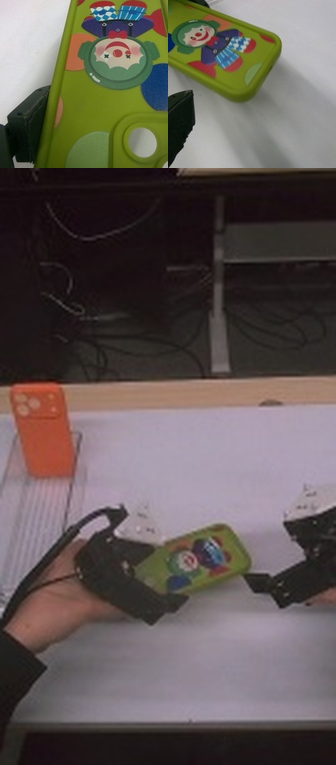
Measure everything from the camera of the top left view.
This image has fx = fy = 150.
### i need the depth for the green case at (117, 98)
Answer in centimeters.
~7.1 cm

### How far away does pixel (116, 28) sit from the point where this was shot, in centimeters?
~9.1 cm

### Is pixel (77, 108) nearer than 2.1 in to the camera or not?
nope

